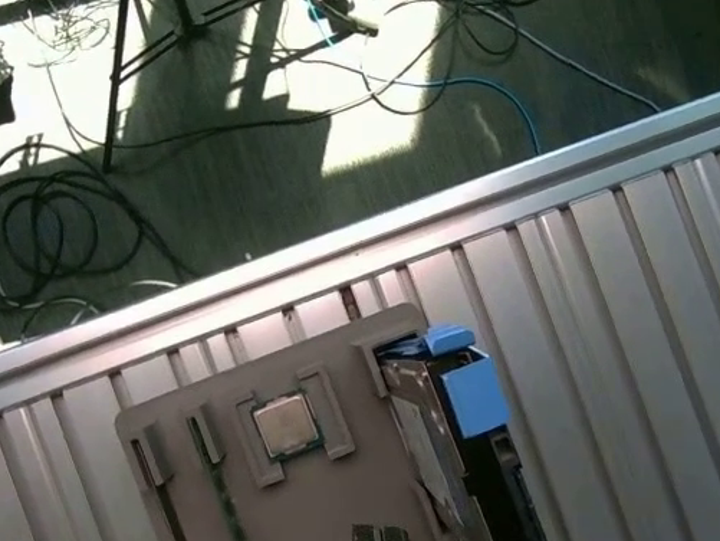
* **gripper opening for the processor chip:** 3 centimetres
